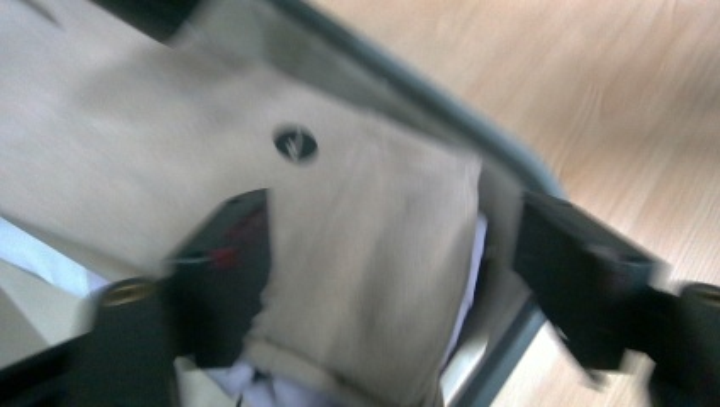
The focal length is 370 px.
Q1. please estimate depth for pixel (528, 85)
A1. roughly 25.6 centimetres

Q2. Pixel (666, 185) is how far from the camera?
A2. roughly 23.0 centimetres

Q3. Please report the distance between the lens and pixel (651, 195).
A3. roughly 22.7 centimetres

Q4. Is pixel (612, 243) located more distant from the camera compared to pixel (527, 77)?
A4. no

